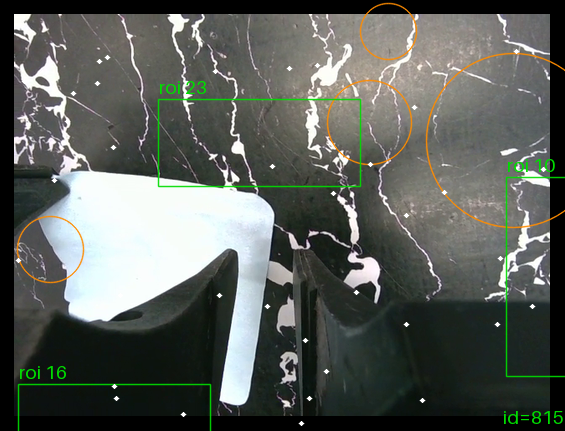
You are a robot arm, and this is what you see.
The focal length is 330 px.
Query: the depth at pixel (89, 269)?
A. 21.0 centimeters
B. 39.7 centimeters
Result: A
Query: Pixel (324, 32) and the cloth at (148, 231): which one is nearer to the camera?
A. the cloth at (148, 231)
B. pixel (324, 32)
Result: B
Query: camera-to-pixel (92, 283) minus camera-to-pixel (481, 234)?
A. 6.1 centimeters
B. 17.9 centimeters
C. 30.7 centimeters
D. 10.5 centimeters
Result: A
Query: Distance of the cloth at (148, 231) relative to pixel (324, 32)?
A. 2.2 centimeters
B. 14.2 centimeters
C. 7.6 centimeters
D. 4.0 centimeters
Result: B
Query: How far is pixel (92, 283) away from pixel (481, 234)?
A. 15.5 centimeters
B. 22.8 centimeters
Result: B
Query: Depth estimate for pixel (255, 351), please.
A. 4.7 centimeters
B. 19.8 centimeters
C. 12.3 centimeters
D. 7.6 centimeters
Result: B
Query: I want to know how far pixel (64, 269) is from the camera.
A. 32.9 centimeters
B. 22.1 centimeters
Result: B
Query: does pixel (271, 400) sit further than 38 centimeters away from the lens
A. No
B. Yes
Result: A
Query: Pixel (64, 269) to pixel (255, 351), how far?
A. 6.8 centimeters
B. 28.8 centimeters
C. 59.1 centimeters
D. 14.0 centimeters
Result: D
